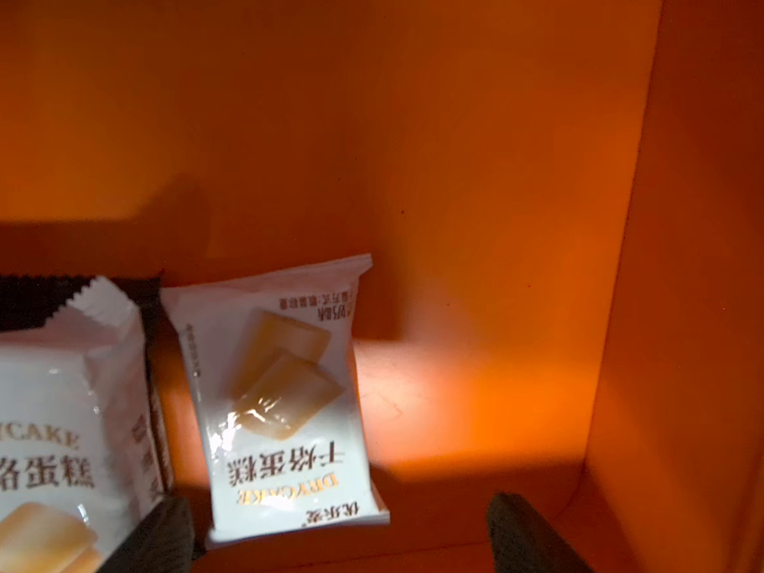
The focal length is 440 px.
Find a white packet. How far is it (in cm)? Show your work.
Position in the image: (265, 327)
Opposite edges: (265, 274), (308, 526)
Size in pixels = √((308 - 265)² + (526 - 274)²) = 256 px
True size ≈ 6.7 cm
Depth = focal length × true size / size in pixels = 440 × 6.7 / 256 = 11.5 cm
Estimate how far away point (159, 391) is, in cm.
12.2
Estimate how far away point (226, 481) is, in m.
0.12
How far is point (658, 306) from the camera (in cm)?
11.9
